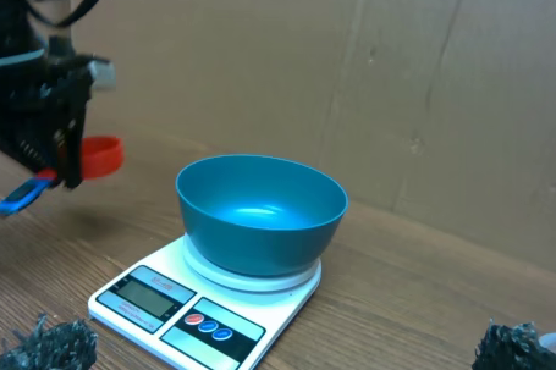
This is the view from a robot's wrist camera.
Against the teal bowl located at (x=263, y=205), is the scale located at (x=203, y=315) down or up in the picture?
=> Down.
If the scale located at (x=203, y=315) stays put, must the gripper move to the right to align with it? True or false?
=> False.
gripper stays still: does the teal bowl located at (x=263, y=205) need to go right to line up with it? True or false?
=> True.
